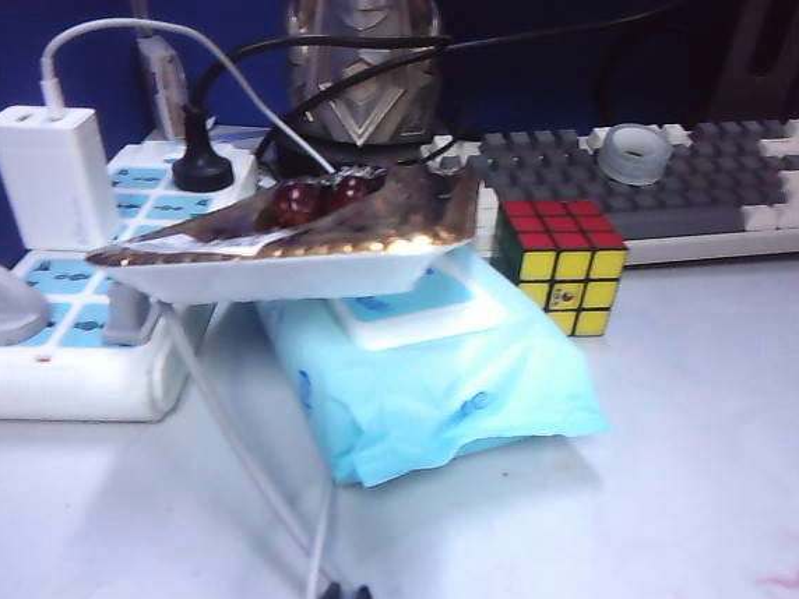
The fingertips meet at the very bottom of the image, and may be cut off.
**Question:** left or right of the jaws: the power strip at pixel [60, 376]
Tell me briefly.
**Answer:** For the power strip at pixel [60, 376], it's left.

**Question:** How far would my fingertips travel in a straight line to get to the colour cube in mm? Tell me briefly.
**Answer:** About 251 millimetres straight-line.

**Question:** Does the ray from the fingers go within 30 millimetres of the light-blue tissue pack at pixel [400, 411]? Return a boolean.
**Answer:** false

**Question:** How much does the wrist need to advance for the fingertips to be even with the light-blue tissue pack in mm? Tell me briefly.
**Answer:** The light-blue tissue pack is 136 millimetres ahead.

**Question:** How far ahead of the fingertips is the power strip at pixel [60, 376], measured along the gripper's pointing direction in mm? Tell me briefly.
**Answer:** Roughly 162 millimetres ahead of the tips.

